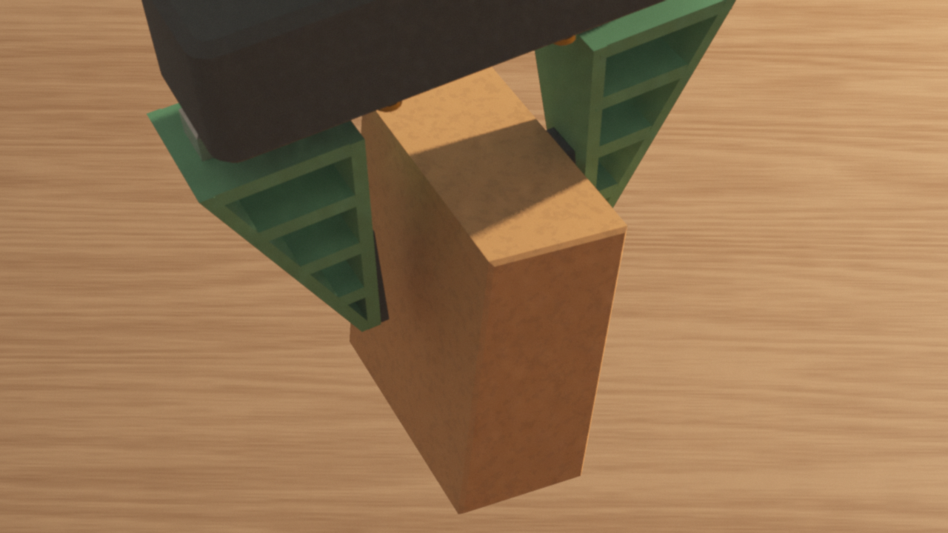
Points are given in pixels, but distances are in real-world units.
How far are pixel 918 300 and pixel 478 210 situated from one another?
0.28 meters

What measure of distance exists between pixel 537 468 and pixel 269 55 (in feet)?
0.39

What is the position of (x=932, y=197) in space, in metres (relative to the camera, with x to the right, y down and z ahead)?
(0.155, -0.023, 0.585)

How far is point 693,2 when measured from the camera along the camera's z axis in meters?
0.32

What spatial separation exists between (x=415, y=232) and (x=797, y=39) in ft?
1.08

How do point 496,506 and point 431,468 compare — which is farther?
point 496,506

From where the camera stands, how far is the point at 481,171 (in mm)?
331

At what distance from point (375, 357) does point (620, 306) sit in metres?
0.19

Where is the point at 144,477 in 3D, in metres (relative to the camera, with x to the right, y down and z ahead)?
(-0.098, 0.063, 0.514)

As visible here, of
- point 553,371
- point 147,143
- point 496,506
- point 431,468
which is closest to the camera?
point 553,371

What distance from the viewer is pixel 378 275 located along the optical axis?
1.096 ft

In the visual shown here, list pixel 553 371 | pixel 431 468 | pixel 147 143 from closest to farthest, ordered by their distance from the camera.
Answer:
pixel 553 371, pixel 431 468, pixel 147 143

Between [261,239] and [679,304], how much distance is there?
271 mm

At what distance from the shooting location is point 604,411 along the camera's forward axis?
0.53m

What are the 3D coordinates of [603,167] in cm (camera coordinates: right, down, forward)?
(2.6, -2.0, 35.0)

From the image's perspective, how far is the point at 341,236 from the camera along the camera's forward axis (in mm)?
322

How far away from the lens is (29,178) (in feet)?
1.93

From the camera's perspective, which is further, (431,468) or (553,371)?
(431,468)

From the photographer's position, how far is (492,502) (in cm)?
35.5

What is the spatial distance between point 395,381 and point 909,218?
26.8 centimetres

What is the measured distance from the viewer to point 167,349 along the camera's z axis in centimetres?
54.3

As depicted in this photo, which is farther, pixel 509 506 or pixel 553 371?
pixel 509 506

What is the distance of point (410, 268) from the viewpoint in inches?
13.62
